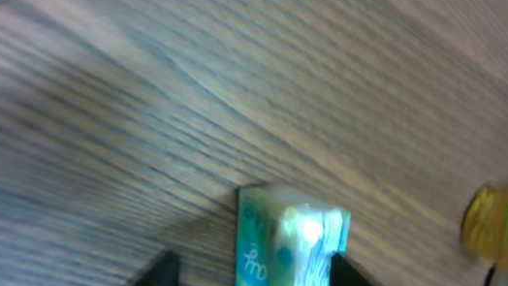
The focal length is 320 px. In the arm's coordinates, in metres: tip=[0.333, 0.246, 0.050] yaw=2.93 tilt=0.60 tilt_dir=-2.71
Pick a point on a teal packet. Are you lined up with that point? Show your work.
Teal packet: at (292, 226)
Spot straight below the gripper: (204, 217)
Offset right in the image ≈ 0.014 m
Offset up in the image ≈ 0.009 m (as if seen from straight overhead; perspective puts the point's pixel below the landing spot)
Image right, in the arm's axes = (cos(yaw), sin(yaw)) = (cos(2.93), sin(2.93)) = (-0.978, 0.210)
Image up, in the arm's axes = (-sin(yaw), cos(yaw)) = (-0.210, -0.978)
Move = offset right * image right + offset up * image up = 0.014 * (-0.978, 0.210) + 0.009 * (-0.210, -0.978) = (-0.016, -0.006) m
Target = tip + move = (0.333, 0.246) + (-0.016, -0.006) = (0.317, 0.240) m
Length of the move = sqrt((-0.016)^2 + (-0.006)^2) = 0.017 m
Lined up (within 0.02 m)? 0.017 < 0.02, so yes
